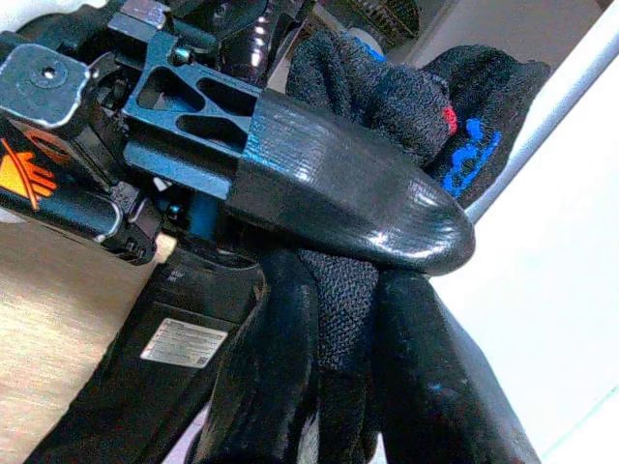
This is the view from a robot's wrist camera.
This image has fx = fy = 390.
farther target (the spot at pixel 248,109, the spot at pixel 466,63) - The spot at pixel 466,63
the spot at pixel 404,220 to the spot at pixel 248,109 straight line - 0.04 m
nearer to lens (the spot at pixel 29,390 / the spot at pixel 481,124) - The spot at pixel 481,124
lens-to-spot at pixel 404,220 distance - 0.09 m
distance the spot at pixel 466,63 to the spot at pixel 29,390 - 0.37 m
depth of the spot at pixel 275,181 - 0.08 m
